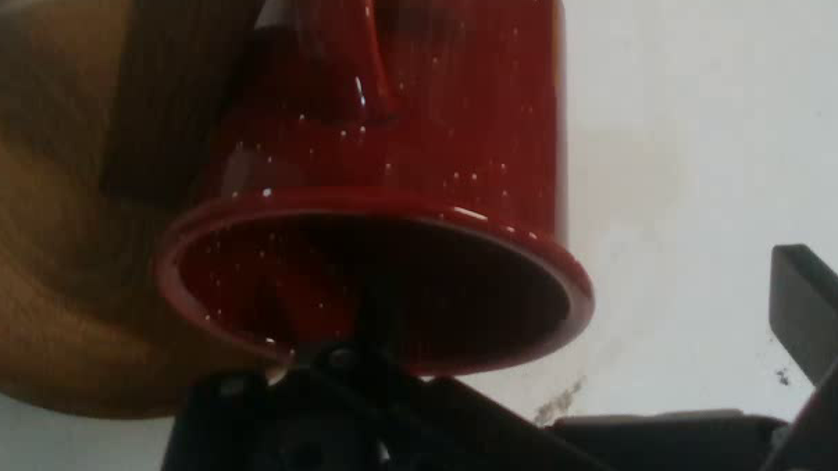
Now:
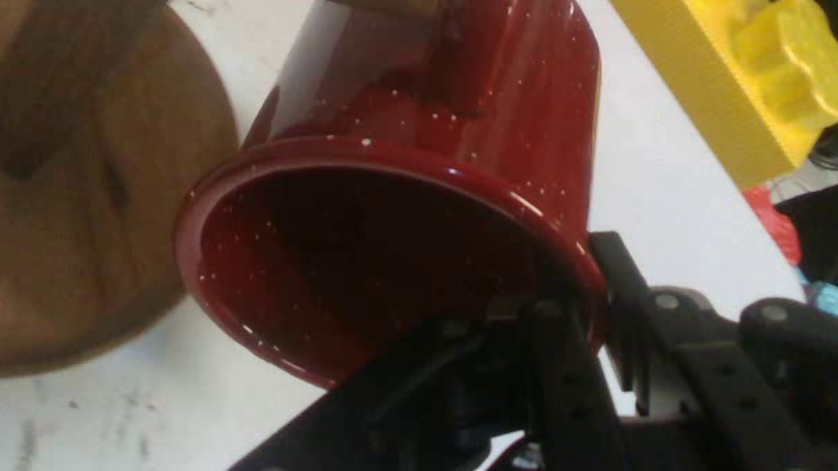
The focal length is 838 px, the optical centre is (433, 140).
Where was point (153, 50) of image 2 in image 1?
hidden
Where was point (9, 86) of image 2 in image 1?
[127, 128]
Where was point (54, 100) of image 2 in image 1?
[174, 134]
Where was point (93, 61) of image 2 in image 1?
[199, 91]
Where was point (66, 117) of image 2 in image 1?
[189, 147]
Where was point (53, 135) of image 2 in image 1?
[183, 165]
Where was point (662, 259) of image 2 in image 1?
out of view
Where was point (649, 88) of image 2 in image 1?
out of view
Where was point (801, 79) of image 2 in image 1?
out of view
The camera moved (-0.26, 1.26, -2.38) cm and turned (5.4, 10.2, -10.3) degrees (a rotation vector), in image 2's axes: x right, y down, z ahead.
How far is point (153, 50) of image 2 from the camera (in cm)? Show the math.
Match in image 1: hidden, so can't triangulate
Estimated depth ≈ 29.6 cm
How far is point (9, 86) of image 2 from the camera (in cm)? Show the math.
Match in image 1: (127, 128)
Lens distortion: small
Without the rotation = (127, 128) rotated by (-5.4, -10.2, 10.3) degrees = (-55, 136)
Shift in x = -55 - 9 = -64 px
Pixels from centre = -55 - 433 = -488 px
Depth = (focal length × move right - pixels from centre × move ahead) / shift = (838 × (-0.26) - (-488) × (-2.38)) / (-64) = (-217.88 - 1161.44) / (-64) = -1379.32 / (-64) = 21.6 cm
